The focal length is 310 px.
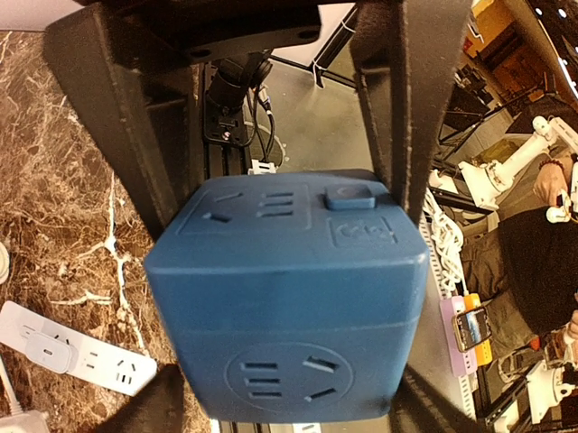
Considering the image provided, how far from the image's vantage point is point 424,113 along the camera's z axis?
61 mm

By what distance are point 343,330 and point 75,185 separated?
1.279 feet

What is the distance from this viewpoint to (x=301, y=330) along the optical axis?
0.06m

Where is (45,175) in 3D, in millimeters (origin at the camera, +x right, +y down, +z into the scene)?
(-301, -54, 314)

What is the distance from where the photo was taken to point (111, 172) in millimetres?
363

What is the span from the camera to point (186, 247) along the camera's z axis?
0.205 feet

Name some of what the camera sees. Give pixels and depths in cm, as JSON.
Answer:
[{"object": "cube", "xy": [289, 299], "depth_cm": 5.7}]

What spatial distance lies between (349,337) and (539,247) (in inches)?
37.01

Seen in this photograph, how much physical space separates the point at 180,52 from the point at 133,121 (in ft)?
0.14

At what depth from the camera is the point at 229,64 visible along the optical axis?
0.41 meters

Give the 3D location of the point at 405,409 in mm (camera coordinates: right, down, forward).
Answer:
(38, 58, 77)

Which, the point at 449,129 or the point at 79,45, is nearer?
the point at 79,45

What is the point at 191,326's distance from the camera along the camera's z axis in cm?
6.1

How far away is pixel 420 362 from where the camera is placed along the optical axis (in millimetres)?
457

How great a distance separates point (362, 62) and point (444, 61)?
0.04m

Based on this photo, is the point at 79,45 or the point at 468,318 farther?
the point at 468,318

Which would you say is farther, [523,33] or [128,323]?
[523,33]

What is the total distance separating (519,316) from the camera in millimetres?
686
